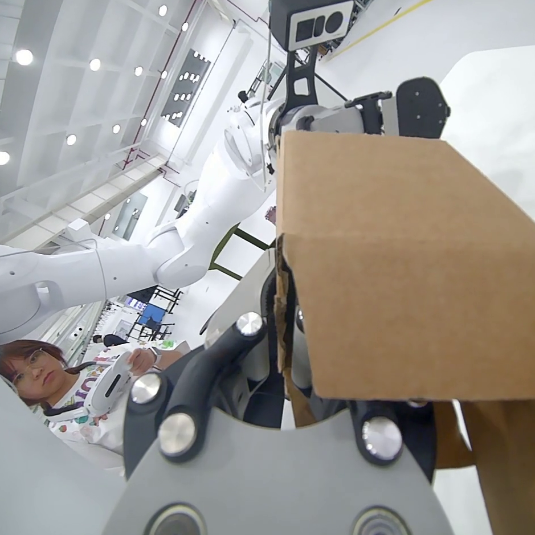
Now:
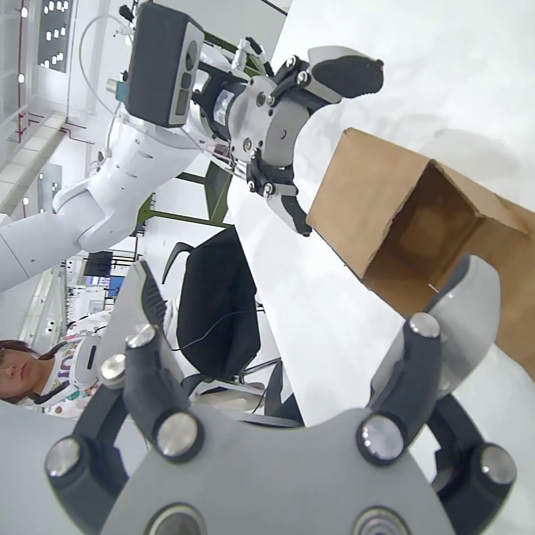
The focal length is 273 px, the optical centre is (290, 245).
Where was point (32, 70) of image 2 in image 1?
[154, 119]
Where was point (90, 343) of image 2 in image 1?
[116, 371]
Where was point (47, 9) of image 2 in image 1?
[181, 77]
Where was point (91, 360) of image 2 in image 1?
[111, 388]
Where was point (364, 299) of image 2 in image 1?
hidden
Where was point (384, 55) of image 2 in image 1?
hidden
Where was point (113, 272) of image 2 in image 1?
[152, 300]
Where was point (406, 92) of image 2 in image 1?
hidden
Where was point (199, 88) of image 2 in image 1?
hidden
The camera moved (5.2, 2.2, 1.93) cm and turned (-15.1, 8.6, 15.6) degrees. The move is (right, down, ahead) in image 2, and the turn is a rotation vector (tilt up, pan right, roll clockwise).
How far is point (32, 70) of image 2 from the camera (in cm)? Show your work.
Match in image 1: (154, 119)
Lens distortion: too large to triangulate
Depth: about 466.2 cm
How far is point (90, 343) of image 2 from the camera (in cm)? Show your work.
Match in image 1: (116, 371)
Lens distortion: too large to triangulate
Depth: about 81.3 cm
